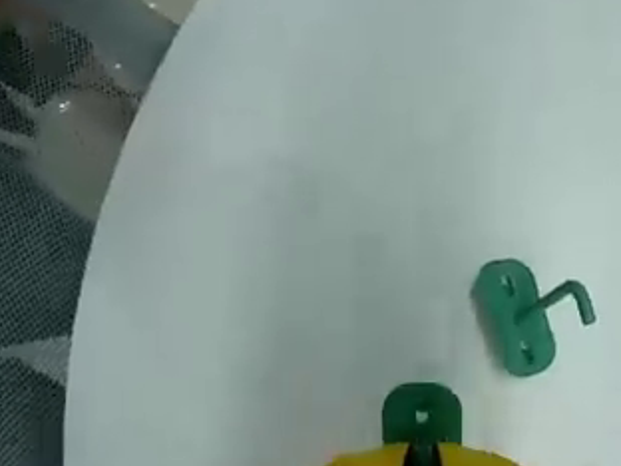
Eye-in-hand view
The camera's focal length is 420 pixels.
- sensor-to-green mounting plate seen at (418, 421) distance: 0.118m
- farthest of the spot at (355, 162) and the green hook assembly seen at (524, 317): the spot at (355, 162)
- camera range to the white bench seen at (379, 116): 0.191m
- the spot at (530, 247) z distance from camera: 0.147m
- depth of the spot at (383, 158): 0.183m
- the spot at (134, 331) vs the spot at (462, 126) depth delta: 0.030m
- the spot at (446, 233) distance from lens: 0.161m
